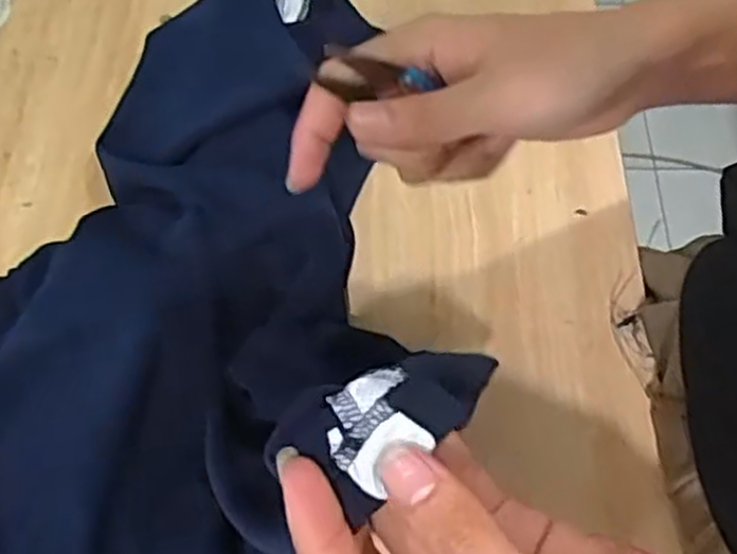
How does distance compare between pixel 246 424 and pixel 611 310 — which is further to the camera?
pixel 611 310

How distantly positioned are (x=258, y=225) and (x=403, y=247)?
0.099m

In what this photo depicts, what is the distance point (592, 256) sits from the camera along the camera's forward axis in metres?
0.520

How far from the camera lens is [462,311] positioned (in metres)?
0.510

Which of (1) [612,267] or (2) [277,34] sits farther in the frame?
(2) [277,34]

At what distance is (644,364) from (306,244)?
0.218m

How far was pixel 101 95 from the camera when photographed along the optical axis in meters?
0.590

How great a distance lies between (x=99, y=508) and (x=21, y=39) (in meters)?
0.384

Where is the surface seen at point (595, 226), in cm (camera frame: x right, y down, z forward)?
(15.1, -3.5, 52.7)

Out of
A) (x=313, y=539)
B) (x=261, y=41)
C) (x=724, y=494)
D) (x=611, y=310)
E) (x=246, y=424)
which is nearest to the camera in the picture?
(x=313, y=539)

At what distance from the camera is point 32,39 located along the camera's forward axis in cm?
61.2

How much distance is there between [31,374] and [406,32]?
26.6 centimetres

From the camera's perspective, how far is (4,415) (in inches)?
16.48

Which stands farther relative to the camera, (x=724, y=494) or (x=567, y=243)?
(x=567, y=243)

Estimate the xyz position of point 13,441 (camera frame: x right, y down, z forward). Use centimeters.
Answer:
(-17.8, 8.0, 41.5)

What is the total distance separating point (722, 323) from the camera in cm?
40.7

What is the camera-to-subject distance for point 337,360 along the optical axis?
0.468 meters

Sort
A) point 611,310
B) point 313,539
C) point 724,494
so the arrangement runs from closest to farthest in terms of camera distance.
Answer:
point 313,539 < point 724,494 < point 611,310

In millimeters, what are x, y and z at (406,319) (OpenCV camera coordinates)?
(24, 25, 509)

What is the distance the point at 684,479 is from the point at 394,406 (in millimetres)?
223

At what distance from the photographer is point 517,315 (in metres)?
0.508

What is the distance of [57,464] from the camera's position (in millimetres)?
415

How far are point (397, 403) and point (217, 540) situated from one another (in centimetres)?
19.3
